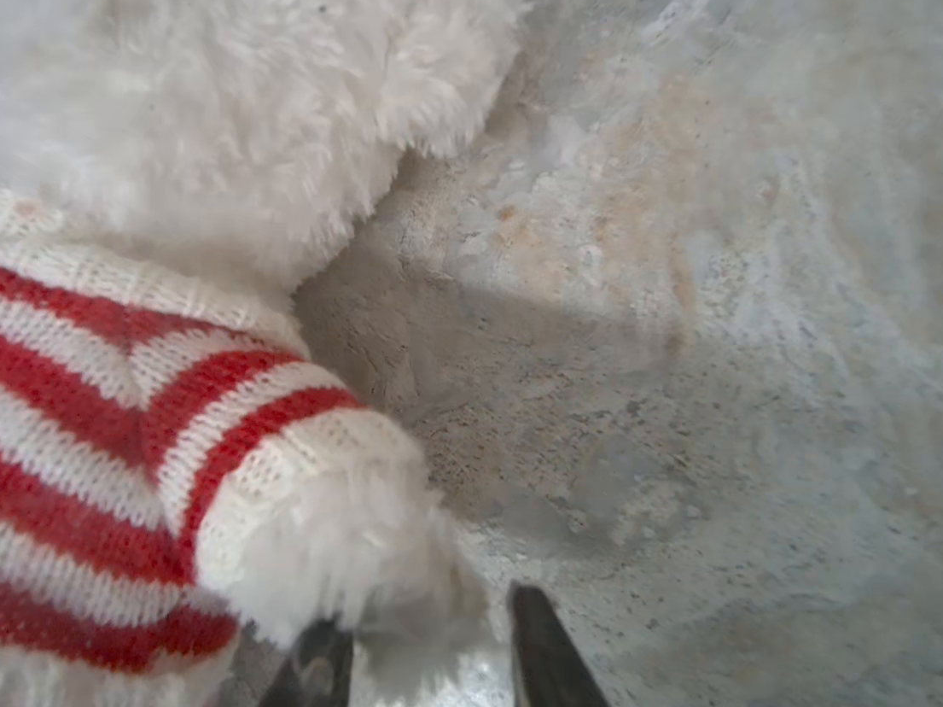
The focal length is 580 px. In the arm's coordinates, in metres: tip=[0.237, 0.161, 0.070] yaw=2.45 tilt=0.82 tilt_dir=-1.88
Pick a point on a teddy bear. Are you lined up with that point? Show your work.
Teddy bear: at (77, 475)
Spot straight below the gripper: (412, 625)
Offset right in the picture: about -0.054 m
Offset up in the picture: about 0.023 m
Picture right, in the arm's axes = (cos(yaw), sin(yaw)) = (cos(2.45), sin(2.45)) = (-0.770, 0.638)
Picture up, in the arm's axes = (-sin(yaw), cos(yaw)) = (-0.638, -0.770)
Move = offset right * picture right + offset up * picture up = -0.054 * (-0.770, 0.638) + 0.023 * (-0.638, -0.770) = (0.027, -0.052) m
Goal = tip + move = (0.237, 0.161) + (0.027, -0.052) = (0.264, 0.109) m
Length of the move = sqrt(0.027^2 + (-0.052)^2) = 0.059 m
Lined up (within 0.02 m)? 0.059 >= 0.02, so no
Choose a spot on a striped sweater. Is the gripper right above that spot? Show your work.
Striped sweater: at (54, 421)
Spot straight below the gripper: (412, 625)
Offset right in the picture: about -0.060 m
Offset up in the picture: about 0.031 m
Picture right, in the arm's axes = (cos(yaw), sin(yaw)) = (cos(2.45), sin(2.45)) = (-0.770, 0.638)
Picture up, in the arm's axes = (-sin(yaw), cos(yaw)) = (-0.638, -0.770)
Move = offset right * picture right + offset up * picture up = -0.060 * (-0.770, 0.638) + 0.031 * (-0.638, -0.770) = (0.026, -0.062) m
Goal = tip + move = (0.237, 0.161) + (0.026, -0.062) = (0.263, 0.099) m
Length of the move = sqrt(0.026^2 + (-0.062)^2) = 0.067 m
Lined up (within 0.02 m)? 0.067 >= 0.02, so no
